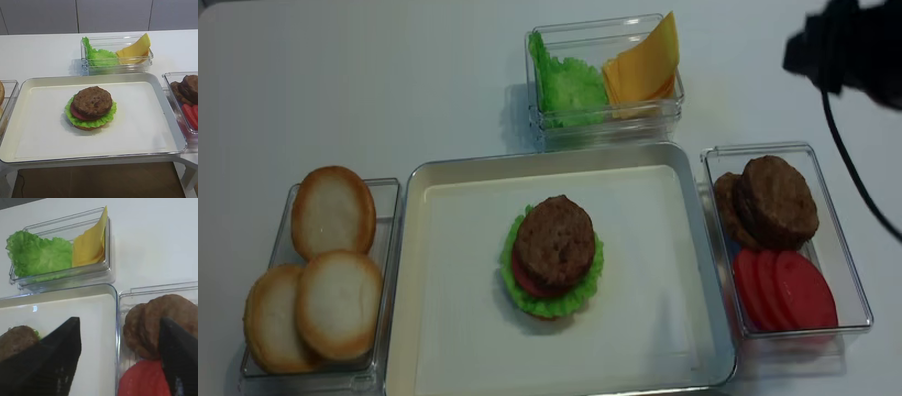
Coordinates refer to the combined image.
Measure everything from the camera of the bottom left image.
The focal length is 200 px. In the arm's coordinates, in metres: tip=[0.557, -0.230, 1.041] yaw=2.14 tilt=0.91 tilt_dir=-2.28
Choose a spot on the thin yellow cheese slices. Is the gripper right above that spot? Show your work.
Thin yellow cheese slices: at (90, 241)
Spot straight below the gripper: (168, 369)
Offset right in the picture ≈ -0.120 m
Offset up in the picture ≈ 0.239 m
Picture right, in the arm's axes = (cos(yaw), sin(yaw)) = (cos(2.14), sin(2.14)) = (-0.539, 0.842)
Picture up, in the arm's axes = (-sin(yaw), cos(yaw)) = (-0.842, -0.539)
Move = offset right × picture right + offset up × picture up = -0.120 × (-0.539, 0.842) + 0.239 × (-0.842, -0.539) = (-0.137, -0.230) m
Goal = tip + move = (0.557, -0.230) + (-0.137, -0.230) = (0.420, -0.460) m
Length of the move = √((-0.137)² + (-0.230)²) = 0.268 m
Lined up (within 0.02 m)? 0.268 ≥ 0.02, so no
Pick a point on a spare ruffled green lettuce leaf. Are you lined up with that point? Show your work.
Spare ruffled green lettuce leaf: at (38, 253)
Spot straight below the gripper: (168, 369)
Offset right in the picture ≈ -0.240 m
Offset up in the picture ≈ 0.235 m
Picture right, in the arm's axes = (cos(yaw), sin(yaw)) = (cos(2.14), sin(2.14)) = (-0.539, 0.842)
Picture up, in the arm's axes = (-sin(yaw), cos(yaw)) = (-0.842, -0.539)
Move = offset right × picture right + offset up × picture up = -0.240 × (-0.539, 0.842) + 0.235 × (-0.842, -0.539) = (-0.069, -0.329) m
Goal = tip + move = (0.557, -0.230) + (-0.069, -0.329) = (0.488, -0.559) m
Length of the move = √((-0.069)² + (-0.329)²) = 0.336 m
Lined up (within 0.02 m)? 0.336 ≥ 0.02, so no
